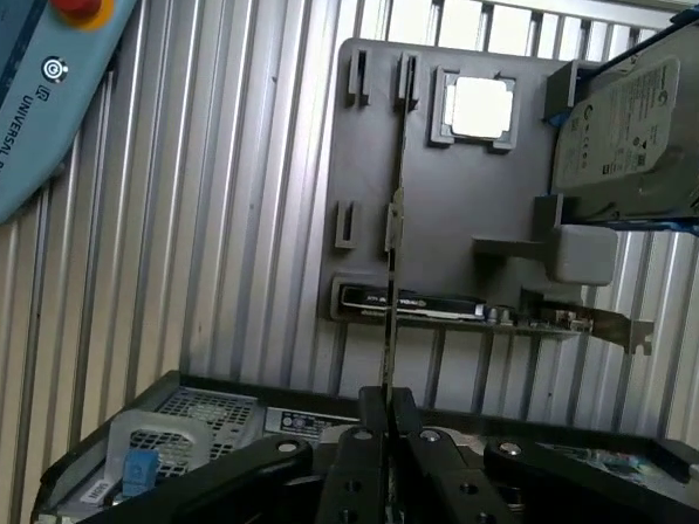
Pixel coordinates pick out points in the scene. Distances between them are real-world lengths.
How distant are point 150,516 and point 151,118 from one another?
335mm

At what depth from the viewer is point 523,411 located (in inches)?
14.89

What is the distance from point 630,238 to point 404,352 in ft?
0.68

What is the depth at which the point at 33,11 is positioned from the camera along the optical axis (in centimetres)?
30.3

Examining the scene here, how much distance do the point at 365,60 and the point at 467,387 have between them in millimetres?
266

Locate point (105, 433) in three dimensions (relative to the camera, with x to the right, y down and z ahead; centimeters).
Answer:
(-12.8, 9.0, 23.9)

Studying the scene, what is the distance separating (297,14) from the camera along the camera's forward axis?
1.160 ft

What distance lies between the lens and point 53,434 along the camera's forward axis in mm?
357

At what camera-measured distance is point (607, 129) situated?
289mm

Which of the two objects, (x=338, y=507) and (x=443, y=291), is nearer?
(x=338, y=507)

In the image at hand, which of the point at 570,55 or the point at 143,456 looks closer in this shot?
the point at 143,456

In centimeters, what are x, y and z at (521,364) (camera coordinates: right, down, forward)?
(14.1, 8.4, 37.6)

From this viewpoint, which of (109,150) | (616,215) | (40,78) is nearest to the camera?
(616,215)

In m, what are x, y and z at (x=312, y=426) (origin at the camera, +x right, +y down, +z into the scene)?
(-0.029, 0.126, 0.352)

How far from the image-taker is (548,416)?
1.245 ft

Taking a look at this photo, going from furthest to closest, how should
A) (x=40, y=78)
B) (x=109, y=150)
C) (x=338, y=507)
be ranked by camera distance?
(x=109, y=150), (x=40, y=78), (x=338, y=507)

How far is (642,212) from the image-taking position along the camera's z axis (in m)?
0.25

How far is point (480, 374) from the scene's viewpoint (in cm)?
37.5

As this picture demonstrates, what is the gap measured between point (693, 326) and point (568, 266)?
24.9cm

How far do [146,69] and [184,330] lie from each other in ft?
0.66

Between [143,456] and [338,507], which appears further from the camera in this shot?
[143,456]

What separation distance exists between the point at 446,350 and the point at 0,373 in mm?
351

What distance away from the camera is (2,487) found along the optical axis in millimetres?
357
